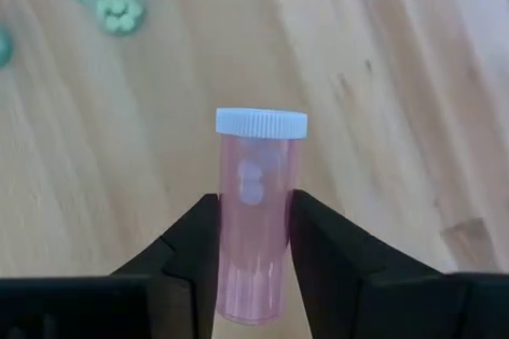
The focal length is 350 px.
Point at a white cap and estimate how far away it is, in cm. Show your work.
Position in the image: (241, 122)
Opposite edges: (217, 120), (306, 127)
Apparent size = √((306 - 217)² + (127 - 120)²) = 89 px
Actual size ≈ 2.3 cm
Depth = focal length · actual size / apparent size = 350 · 2.3 / 89 = 9.0 cm
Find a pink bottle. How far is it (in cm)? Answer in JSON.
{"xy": [262, 132], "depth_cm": 8.8}
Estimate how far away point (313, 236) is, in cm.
8.1
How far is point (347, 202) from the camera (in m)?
0.30
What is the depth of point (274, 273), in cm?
9.9
